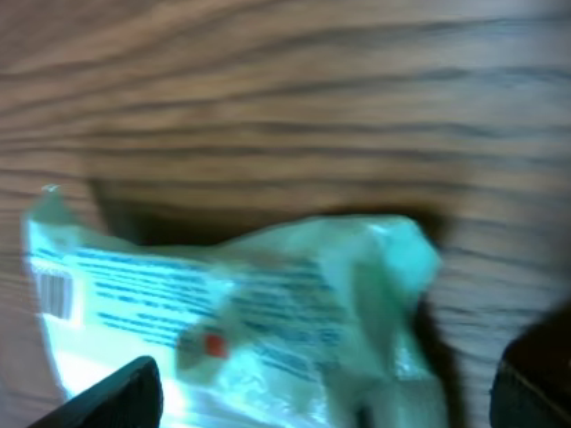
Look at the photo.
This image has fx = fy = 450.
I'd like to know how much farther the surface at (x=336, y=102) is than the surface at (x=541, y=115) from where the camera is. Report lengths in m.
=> 0.022 meters
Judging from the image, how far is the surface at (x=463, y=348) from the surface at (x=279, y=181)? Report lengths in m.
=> 0.057 meters
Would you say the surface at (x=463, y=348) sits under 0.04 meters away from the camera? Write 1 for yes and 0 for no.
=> 0
